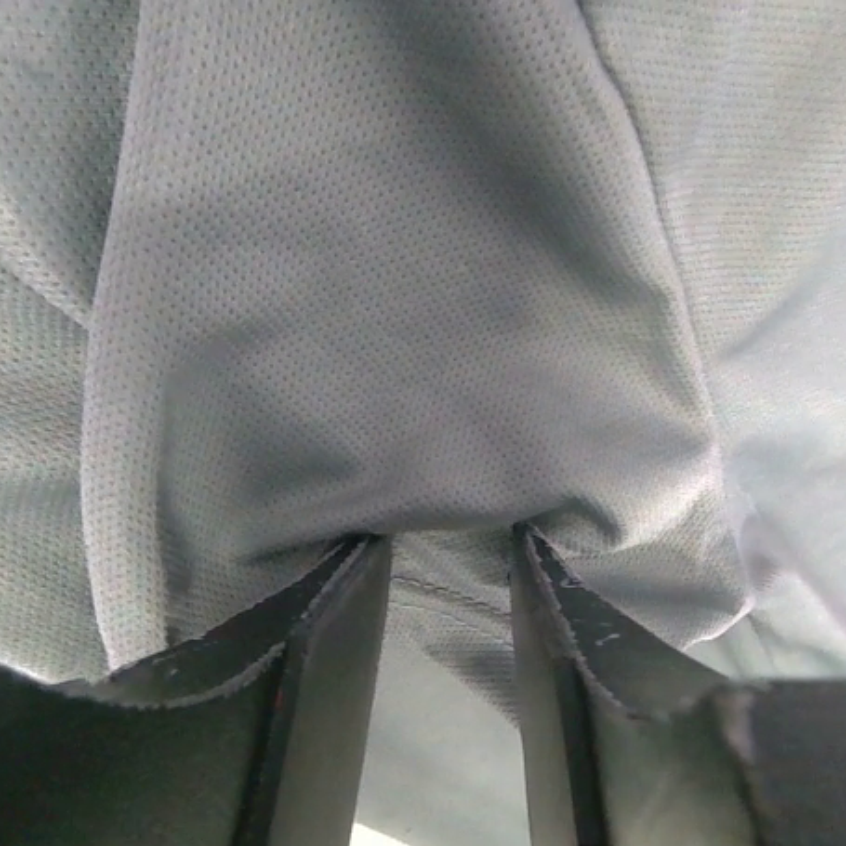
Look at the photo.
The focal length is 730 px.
Query: Is the grey cloth located at (259, 279) right of the gripper or left of it?
A. right
B. left
Result: B.
